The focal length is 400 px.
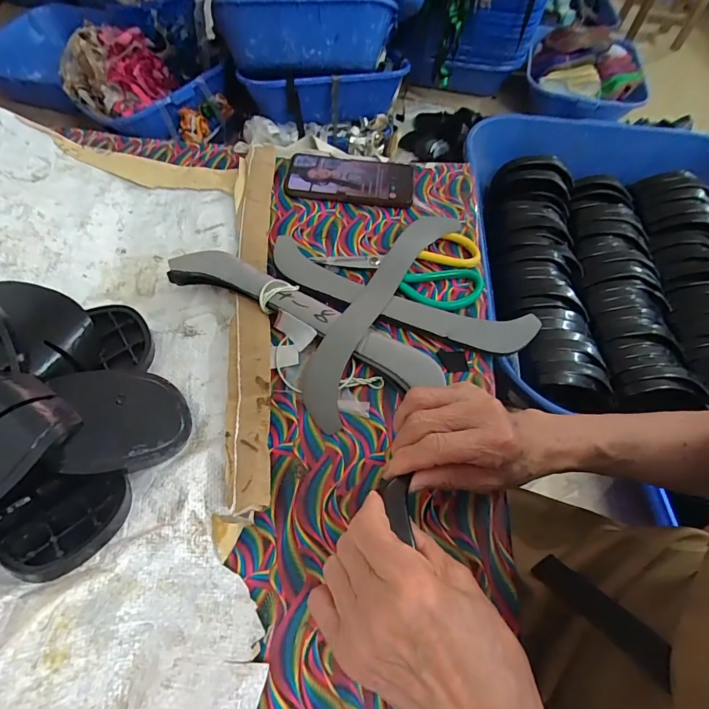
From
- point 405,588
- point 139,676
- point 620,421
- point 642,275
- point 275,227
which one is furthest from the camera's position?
point 642,275

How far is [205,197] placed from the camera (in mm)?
503

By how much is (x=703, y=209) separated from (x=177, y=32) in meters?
1.936

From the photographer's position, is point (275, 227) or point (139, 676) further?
point (275, 227)

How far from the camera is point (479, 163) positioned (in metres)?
0.727

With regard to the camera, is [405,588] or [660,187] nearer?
[405,588]

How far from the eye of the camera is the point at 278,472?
1.119 ft

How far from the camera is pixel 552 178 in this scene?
2.438ft

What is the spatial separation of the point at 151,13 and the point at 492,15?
156.4cm

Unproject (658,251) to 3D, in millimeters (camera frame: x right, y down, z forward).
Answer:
(540, -183, 707)

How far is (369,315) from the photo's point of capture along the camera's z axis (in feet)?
1.353

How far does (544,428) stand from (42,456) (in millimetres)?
375

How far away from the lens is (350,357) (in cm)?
38.8

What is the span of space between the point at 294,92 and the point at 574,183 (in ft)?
3.477

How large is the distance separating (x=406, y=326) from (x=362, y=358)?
63 mm

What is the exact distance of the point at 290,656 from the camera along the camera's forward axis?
0.279 m

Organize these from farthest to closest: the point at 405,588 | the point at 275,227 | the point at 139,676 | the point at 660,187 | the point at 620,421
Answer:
the point at 660,187
the point at 275,227
the point at 620,421
the point at 139,676
the point at 405,588

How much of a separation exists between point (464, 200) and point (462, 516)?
1.293 feet

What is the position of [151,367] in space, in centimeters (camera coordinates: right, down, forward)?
(-19.8, 1.2, 38.7)

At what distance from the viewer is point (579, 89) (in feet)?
6.540

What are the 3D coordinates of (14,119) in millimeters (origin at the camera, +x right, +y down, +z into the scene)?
(-406, -280, 475)

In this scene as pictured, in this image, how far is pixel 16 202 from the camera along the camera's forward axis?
0.421m
